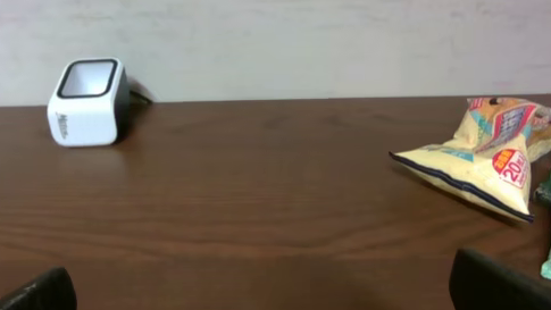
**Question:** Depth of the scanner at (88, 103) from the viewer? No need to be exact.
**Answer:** The depth is 45 cm.

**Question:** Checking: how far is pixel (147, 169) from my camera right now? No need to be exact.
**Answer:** Depth: 44 cm.

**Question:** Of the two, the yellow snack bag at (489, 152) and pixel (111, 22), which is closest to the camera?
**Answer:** The yellow snack bag at (489, 152) is in front.

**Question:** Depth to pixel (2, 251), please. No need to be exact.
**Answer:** I'd estimate 32 cm.

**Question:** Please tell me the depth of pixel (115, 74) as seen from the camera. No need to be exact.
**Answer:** Estimated at 49 cm.

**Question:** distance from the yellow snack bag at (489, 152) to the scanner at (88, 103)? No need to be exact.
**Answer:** It's about 45 cm.

